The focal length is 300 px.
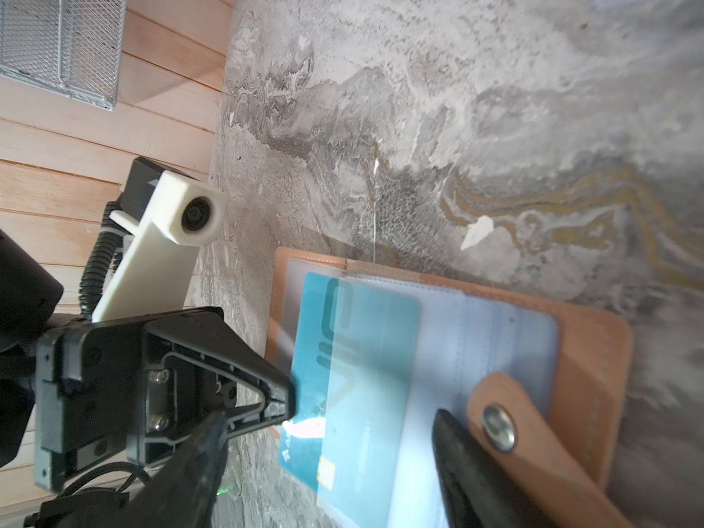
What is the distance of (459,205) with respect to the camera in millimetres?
108

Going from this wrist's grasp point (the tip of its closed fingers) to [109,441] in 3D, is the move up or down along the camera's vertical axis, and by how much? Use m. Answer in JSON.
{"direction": "down", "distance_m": 0.027}

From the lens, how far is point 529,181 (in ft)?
0.298

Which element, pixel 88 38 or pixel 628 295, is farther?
pixel 88 38

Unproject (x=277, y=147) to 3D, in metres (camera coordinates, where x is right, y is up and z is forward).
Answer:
(-0.064, 0.093, 0.247)

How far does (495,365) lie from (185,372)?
0.136m

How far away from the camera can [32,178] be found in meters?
0.386

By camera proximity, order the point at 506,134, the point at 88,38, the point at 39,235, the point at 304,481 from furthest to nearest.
the point at 39,235
the point at 88,38
the point at 304,481
the point at 506,134

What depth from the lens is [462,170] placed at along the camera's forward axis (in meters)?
0.108

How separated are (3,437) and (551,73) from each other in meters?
0.299

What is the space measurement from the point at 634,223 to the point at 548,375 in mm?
38

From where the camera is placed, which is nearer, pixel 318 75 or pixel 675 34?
pixel 675 34

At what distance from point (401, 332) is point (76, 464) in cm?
14.9

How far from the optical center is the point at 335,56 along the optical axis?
183mm

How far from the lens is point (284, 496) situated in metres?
0.187

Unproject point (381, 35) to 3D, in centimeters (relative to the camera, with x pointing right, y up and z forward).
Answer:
(1.5, 10.8, 15.0)

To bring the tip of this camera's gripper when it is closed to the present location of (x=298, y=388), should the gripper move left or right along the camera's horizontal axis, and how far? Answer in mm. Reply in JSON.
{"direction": "left", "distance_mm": 19}

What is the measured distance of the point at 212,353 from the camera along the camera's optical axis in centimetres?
13.3

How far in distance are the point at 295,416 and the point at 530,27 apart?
6.32 inches

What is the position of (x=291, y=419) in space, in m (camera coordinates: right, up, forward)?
(-0.028, -0.064, 0.130)

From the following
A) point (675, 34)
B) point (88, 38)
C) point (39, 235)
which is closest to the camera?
point (675, 34)

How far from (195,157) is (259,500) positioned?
486 millimetres

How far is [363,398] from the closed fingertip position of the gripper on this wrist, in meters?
0.021

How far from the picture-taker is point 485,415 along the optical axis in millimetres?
80

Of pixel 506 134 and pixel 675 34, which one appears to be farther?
pixel 506 134

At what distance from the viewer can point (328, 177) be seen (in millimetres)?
178

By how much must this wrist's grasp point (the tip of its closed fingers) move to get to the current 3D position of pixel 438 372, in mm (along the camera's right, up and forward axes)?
(33, 17, 1)
